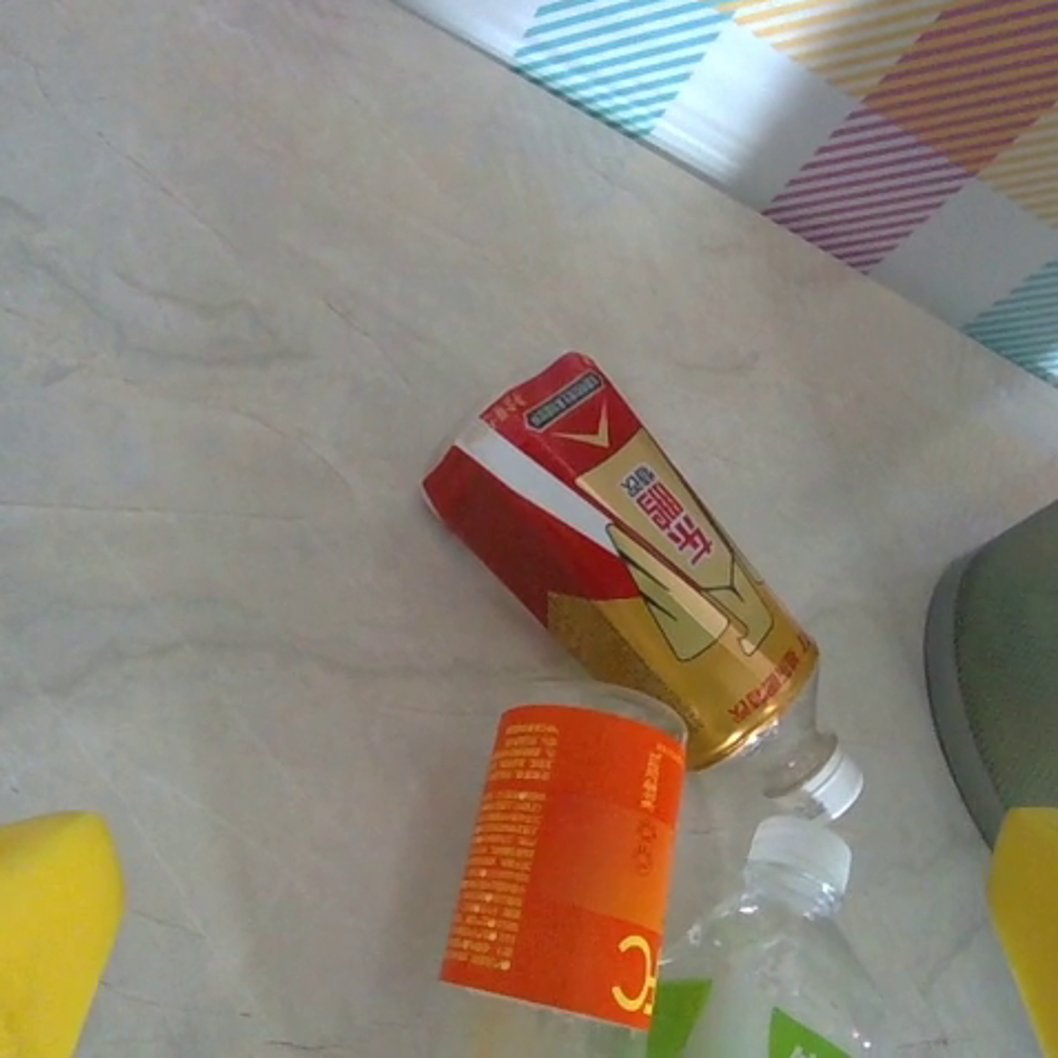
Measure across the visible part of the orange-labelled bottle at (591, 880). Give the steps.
Actual size ≈ 5.4 cm
Edges: (469, 864), (667, 890)
Size in pixels = √((667 - 469)² + (890 - 864)²) = 200 px
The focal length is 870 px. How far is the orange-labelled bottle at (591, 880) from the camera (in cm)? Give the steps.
Depth = focal length × actual size / size in pixels = 870 × 5.4 / 200 = 23.5 cm
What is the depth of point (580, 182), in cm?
45.0
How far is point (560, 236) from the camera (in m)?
0.424
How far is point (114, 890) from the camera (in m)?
0.093
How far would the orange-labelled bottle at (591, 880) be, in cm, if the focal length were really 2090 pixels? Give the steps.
Depth = focal length × actual size / size in pixels = 2090 × 5.4 / 200 = 56.4 cm
